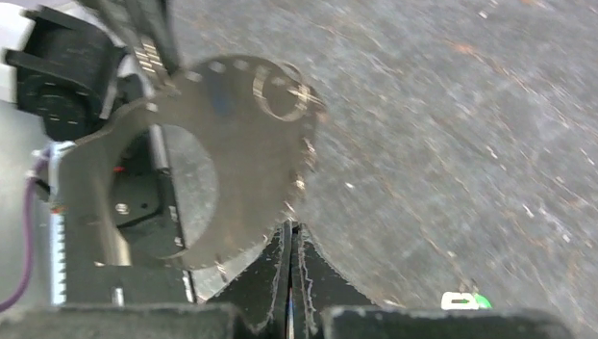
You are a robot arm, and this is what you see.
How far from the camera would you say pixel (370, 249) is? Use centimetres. ~34.9 cm
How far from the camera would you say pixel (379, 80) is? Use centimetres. ~44.2 cm
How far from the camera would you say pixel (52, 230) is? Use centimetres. ~41.0 cm
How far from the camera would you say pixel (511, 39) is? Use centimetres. ~43.9 cm
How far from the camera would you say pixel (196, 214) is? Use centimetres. ~39.6 cm
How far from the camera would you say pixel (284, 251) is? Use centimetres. ~11.3 cm
